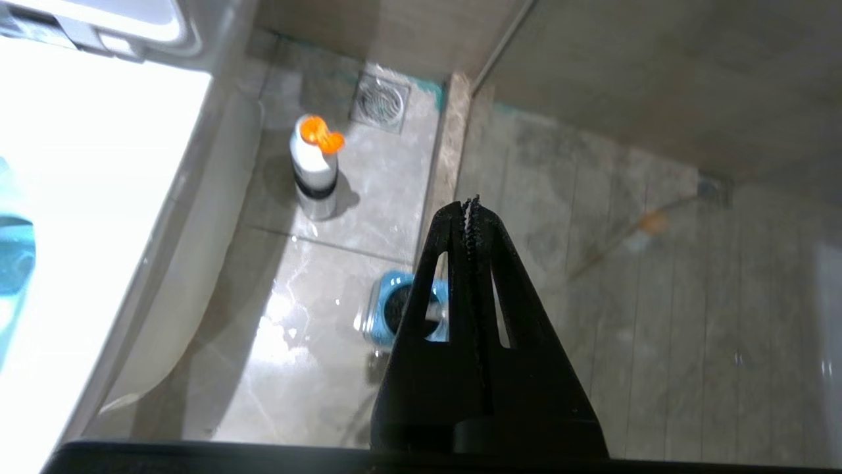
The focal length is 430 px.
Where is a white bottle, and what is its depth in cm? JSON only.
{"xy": [317, 143], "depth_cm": 50.0}
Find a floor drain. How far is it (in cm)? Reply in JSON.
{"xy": [378, 109], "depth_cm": 81.8}
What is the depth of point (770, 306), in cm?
91.3
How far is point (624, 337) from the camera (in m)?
0.816
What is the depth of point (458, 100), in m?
0.801
